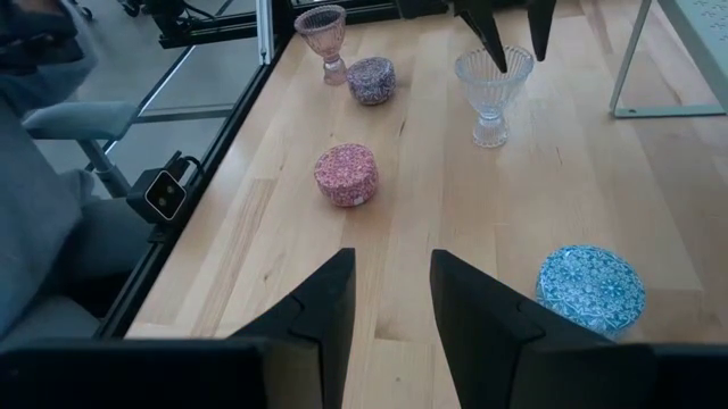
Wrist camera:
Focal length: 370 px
| measured depth of pixel (509,89) (centimeters) | 33.1 |
| pixel (650,245) depth estimate (centimeters) | 29.1 |
| measured depth of pixel (400,248) (centimeters) | 33.8 |
| pixel (254,89) depth (from camera) (centimeters) | 56.7 |
| measured depth of pixel (597,299) (centimeters) | 23.7 |
| pixel (509,89) to pixel (424,48) dist (centimeters) | 25.9 |
| pixel (424,48) depth (centimeters) | 55.2 |
| pixel (118,312) range from camera (centimeters) | 35.1 |
